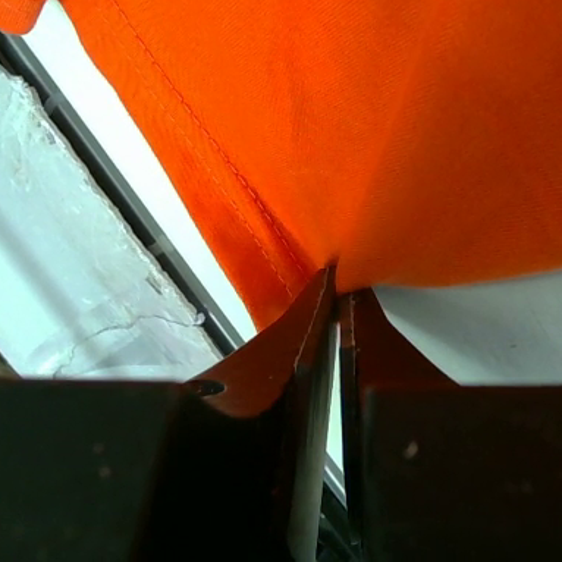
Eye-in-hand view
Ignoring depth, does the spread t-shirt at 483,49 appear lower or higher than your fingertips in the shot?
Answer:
higher
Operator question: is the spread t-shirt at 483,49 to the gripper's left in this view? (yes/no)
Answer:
no
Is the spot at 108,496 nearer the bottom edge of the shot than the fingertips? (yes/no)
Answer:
yes
